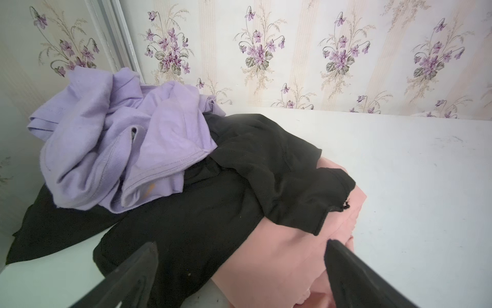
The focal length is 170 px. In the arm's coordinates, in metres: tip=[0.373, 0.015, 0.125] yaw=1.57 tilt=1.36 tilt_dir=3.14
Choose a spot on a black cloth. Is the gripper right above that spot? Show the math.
Black cloth: pixel (53, 228)
Going straight down, the gripper lands at: (240, 298)
Error right in the image ≈ -0.215 m
Error up in the image ≈ 0.065 m
Image right, in the arm's axes = (cos(yaw), sin(yaw)) = (cos(1.57), sin(1.57)) = (0.001, 1.000)
Image up, in the arm's axes = (-sin(yaw), cos(yaw)) = (-1.000, 0.001)
Move = error right × image right + error up × image up = -0.215 × (0.001, 1.000) + 0.065 × (-1.000, 0.001) = (-0.065, -0.215) m
Goal = tip + move = (0.373, 0.015) + (-0.065, -0.215) = (0.308, -0.200) m
Distance to move = √((-0.065)² + (-0.215)²) = 0.225 m
Lined up (within 0.02 m)? 0.225 ≥ 0.02, so no
